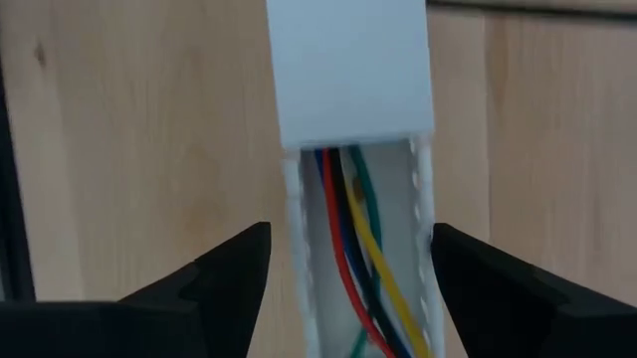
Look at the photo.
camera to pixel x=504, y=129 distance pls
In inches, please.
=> 5.8 in
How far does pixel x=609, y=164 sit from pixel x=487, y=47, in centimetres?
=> 7.5 cm
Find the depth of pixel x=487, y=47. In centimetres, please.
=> 14.5 cm
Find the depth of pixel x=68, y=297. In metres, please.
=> 0.181 m
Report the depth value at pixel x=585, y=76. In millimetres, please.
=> 141 mm
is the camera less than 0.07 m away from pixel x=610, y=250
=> no
